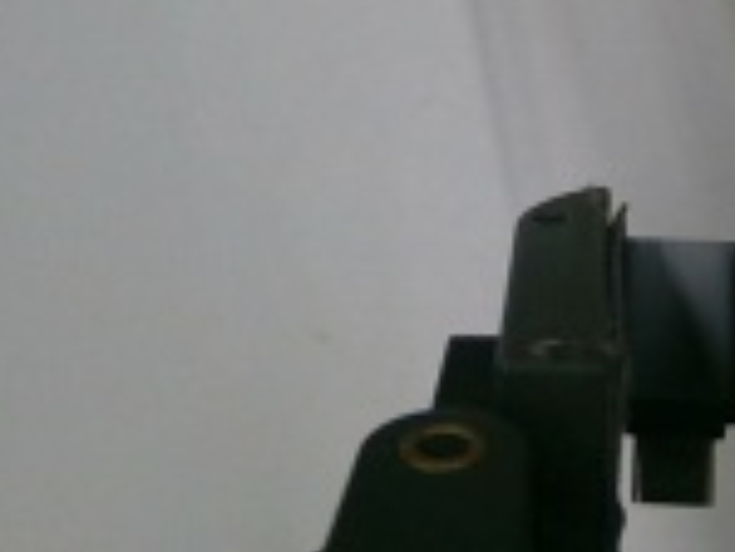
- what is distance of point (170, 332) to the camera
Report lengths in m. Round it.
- 0.25 m
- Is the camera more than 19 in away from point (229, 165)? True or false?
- False
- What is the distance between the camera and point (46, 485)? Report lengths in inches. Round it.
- 10 in
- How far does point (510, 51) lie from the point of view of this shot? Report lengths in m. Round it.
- 0.25 m
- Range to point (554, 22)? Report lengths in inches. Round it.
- 10 in
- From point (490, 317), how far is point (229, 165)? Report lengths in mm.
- 69 mm
